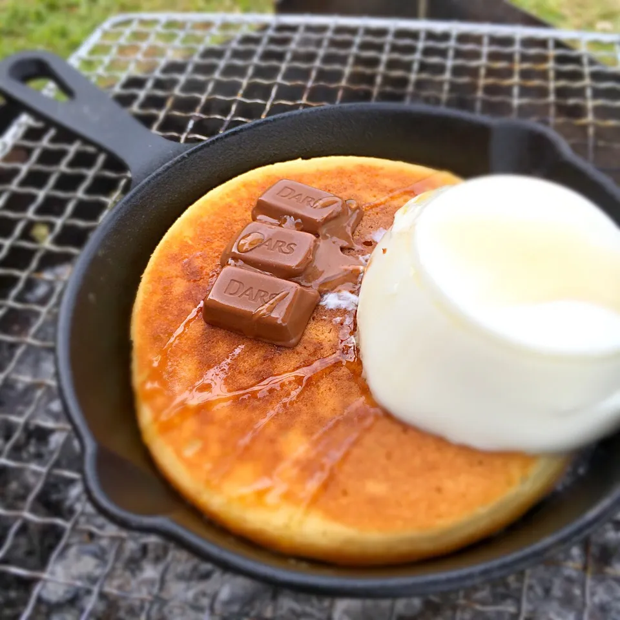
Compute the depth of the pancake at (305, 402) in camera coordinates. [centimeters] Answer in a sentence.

Looking through the camera, the pancake at (305, 402) is about 24.1 centimeters away.

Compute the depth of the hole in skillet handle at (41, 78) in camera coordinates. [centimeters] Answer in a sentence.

Looking through the camera, the hole in skillet handle at (41, 78) is about 30.7 centimeters away.

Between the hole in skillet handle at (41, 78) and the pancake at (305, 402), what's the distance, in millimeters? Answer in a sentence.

The straight-line distance between the hole in skillet handle at (41, 78) and the pancake at (305, 402) is 149 millimeters.

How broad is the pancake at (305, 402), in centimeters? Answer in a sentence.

A gripper closing on the pancake at (305, 402) needs an opening of about 10.7 centimeters.

